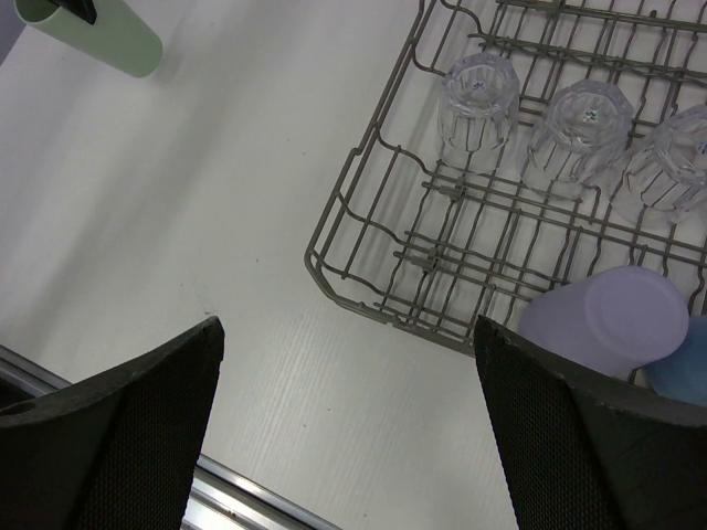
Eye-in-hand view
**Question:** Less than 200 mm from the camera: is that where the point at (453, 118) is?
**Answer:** No.

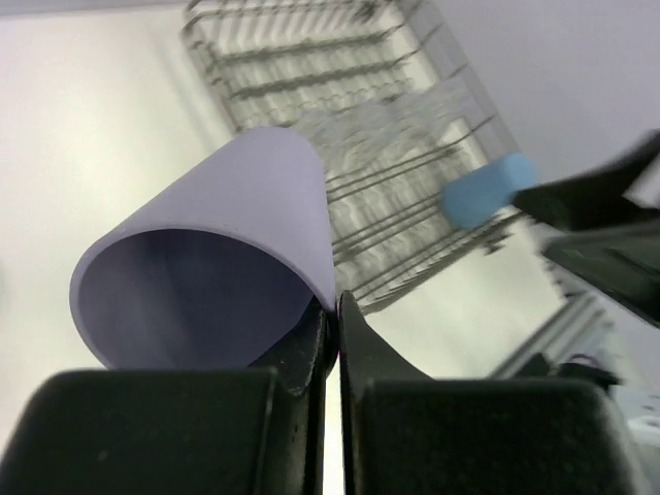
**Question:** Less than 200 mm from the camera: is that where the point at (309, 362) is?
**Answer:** Yes.

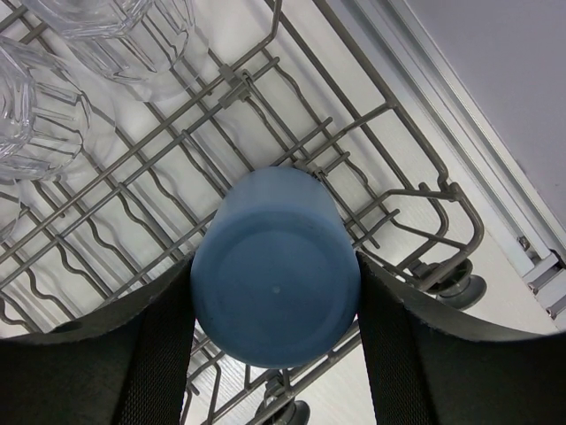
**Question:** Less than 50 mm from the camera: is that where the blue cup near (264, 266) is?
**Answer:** No.

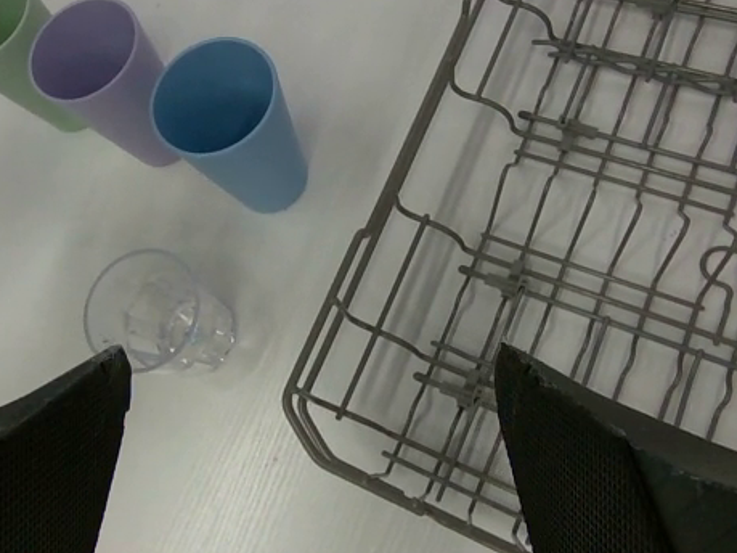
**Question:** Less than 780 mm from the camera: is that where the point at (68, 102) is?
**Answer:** Yes.

